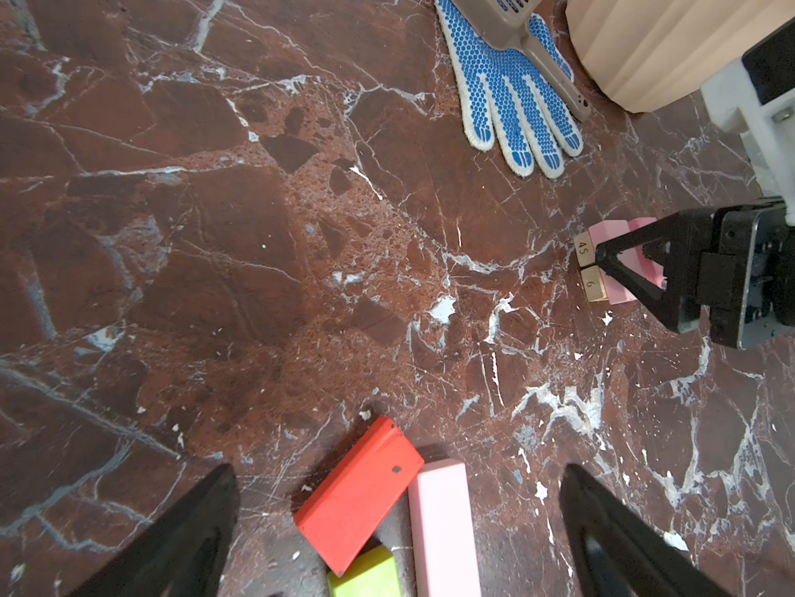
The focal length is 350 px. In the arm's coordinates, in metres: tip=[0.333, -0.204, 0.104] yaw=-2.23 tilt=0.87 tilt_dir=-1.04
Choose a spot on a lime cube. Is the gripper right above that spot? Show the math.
Lime cube: pixel (365, 574)
Spot straight below the gripper: (318, 450)
Gap right in the image ~ 0.022 m
Gap up in the image ~ -0.048 m
Image right, in the arm's axes = (cos(yaw), sin(yaw)) = (cos(-2.23), sin(-2.23)) = (-0.612, -0.790)
Image up, in the arm's axes = (-sin(yaw), cos(yaw)) = (0.790, -0.612)
Move = gap right * image right + gap up * image up = 0.022 * (-0.612, -0.790) + (-0.048) * (0.790, -0.612) = (-0.051, 0.012) m
Goal = tip + move = (0.333, -0.204) + (-0.051, 0.012) = (0.282, -0.192) m
Distance to move = sqrt((-0.051)**2 + 0.012**2) = 0.052 m
Lined up (within 0.02 m)? 0.052 >= 0.02, so no
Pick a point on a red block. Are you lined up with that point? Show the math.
Red block: pixel (358, 493)
Spot straight below the gripper: (318, 450)
Gap right in the image ~ 0.016 m
Gap up in the image ~ -0.016 m
Image right, in the arm's axes = (cos(yaw), sin(yaw)) = (cos(-2.23), sin(-2.23)) = (-0.612, -0.790)
Image up, in the arm's axes = (-sin(yaw), cos(yaw)) = (0.790, -0.612)
Move = gap right * image right + gap up * image up = 0.016 * (-0.612, -0.790) + (-0.016) * (0.790, -0.612) = (-0.022, -0.003) m
Goal = tip + move = (0.333, -0.204) + (-0.022, -0.003) = (0.311, -0.207) m
Distance to move = sqrt((-0.022)**2 + (-0.003)**2) = 0.022 m
Lined up (within 0.02 m)? 0.022 >= 0.02, so no
